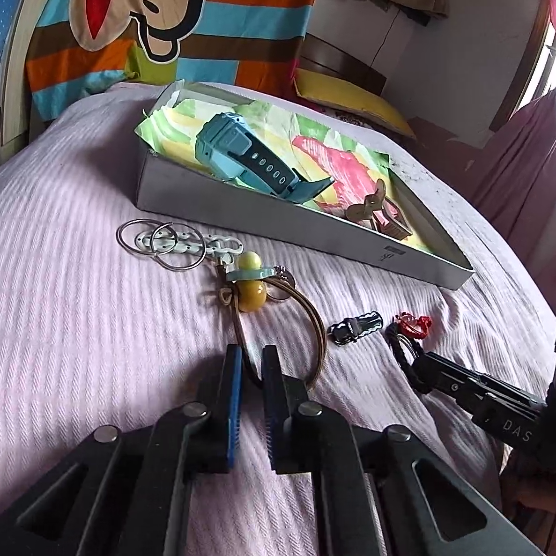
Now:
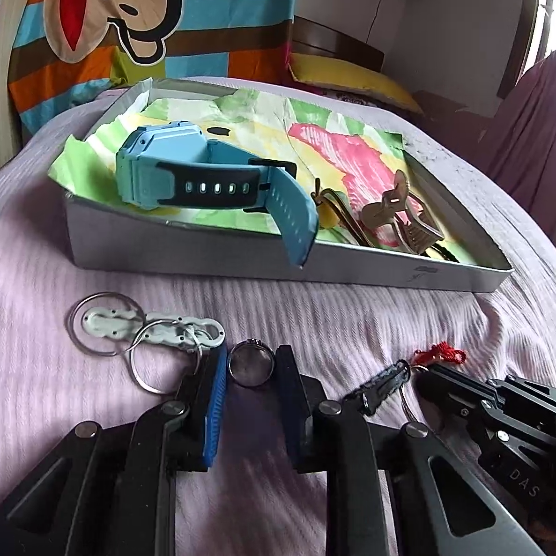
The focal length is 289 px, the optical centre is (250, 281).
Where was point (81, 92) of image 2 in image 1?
[95, 81]
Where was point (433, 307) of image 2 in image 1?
[400, 287]
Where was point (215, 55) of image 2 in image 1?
[226, 62]
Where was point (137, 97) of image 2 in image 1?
[172, 94]
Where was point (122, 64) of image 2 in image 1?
[137, 59]
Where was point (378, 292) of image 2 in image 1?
[355, 265]
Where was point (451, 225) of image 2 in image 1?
[423, 233]
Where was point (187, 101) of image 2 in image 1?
[210, 105]
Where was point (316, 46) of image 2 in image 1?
[323, 64]
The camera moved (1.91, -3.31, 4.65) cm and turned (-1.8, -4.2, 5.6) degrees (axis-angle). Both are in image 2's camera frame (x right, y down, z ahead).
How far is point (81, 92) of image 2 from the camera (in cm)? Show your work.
In image 1: (95, 81)
Lens distortion: too large to triangulate
Depth ≈ 76.5 cm
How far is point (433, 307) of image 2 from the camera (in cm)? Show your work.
In image 1: (400, 287)
Lens distortion: too large to triangulate
Depth ≈ 16.5 cm
